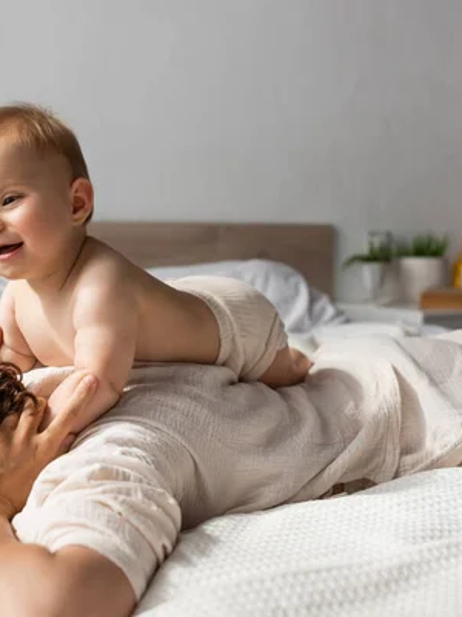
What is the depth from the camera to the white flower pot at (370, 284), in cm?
326.4
